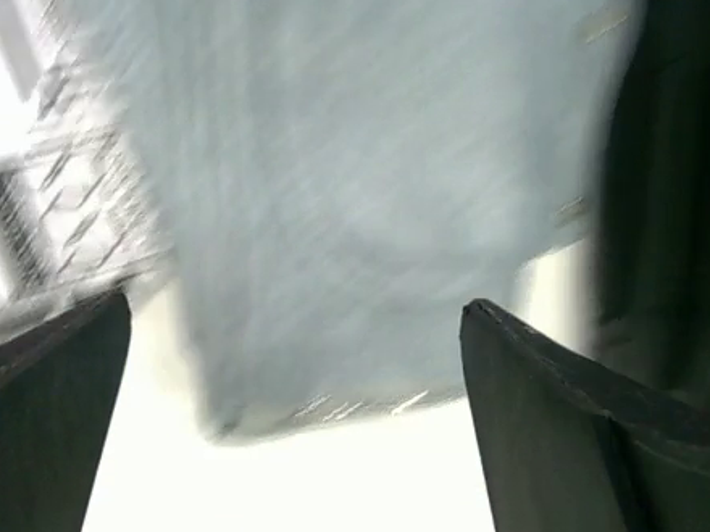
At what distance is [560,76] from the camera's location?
32.7 cm

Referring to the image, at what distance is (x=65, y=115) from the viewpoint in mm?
255

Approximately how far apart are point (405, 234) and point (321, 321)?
0.179 feet

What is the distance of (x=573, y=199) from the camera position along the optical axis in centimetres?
38.6

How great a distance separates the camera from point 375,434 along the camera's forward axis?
38.9 cm

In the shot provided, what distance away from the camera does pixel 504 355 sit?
11.7cm

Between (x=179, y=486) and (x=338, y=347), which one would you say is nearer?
(x=338, y=347)

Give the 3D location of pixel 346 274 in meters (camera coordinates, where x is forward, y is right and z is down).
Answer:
(0.280, -0.004, 0.004)

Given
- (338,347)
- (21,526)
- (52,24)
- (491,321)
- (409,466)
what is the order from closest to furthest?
(21,526)
(491,321)
(52,24)
(338,347)
(409,466)

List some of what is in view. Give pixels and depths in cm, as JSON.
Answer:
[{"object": "grey garment", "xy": [338, 113], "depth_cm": 26.0}]

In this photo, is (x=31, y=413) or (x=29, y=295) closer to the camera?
(x=31, y=413)

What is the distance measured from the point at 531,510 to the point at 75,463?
3.22 inches

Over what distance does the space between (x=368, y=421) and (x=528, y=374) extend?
293 millimetres

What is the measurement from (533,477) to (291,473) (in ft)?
0.965

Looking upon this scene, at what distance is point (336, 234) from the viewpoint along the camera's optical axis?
273 millimetres

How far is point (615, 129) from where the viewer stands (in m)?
0.369

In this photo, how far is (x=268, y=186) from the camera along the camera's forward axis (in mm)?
259

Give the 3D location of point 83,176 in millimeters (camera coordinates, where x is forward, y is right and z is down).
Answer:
(264, -118, -39)
